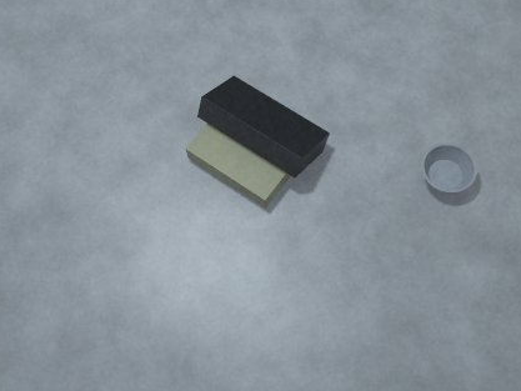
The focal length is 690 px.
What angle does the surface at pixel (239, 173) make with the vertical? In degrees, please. about 89°
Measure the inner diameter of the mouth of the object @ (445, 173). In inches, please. about 2.7 inches
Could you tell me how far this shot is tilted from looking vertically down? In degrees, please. about 24°
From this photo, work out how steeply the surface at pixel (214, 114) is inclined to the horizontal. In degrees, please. about 64°
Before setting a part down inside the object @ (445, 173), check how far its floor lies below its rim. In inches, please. about 0.9 inches
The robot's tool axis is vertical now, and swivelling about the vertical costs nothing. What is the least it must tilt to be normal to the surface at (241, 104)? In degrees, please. about 26°
